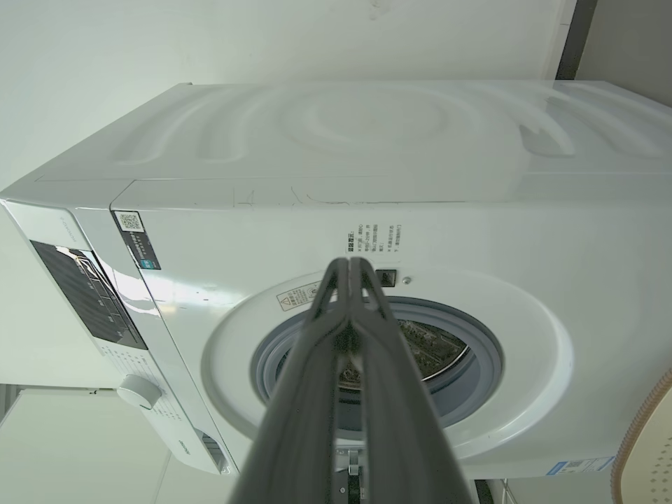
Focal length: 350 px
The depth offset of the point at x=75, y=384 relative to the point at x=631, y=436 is 44.0in.
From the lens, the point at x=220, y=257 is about 12.7in away.
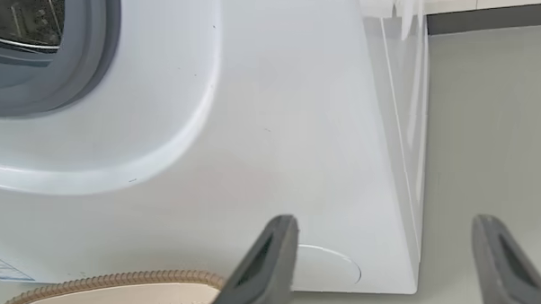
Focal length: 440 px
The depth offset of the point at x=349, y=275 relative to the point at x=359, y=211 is 3.7in.
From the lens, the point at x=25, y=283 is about 29.4in away.
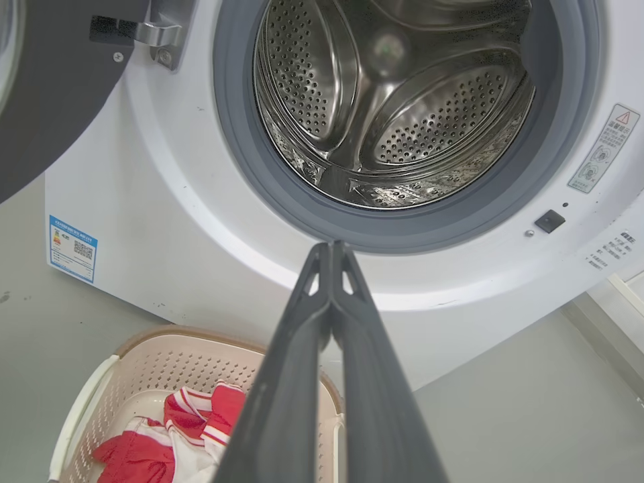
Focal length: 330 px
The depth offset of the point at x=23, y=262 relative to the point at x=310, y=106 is -7.2in.
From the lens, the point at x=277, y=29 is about 24.6in away.
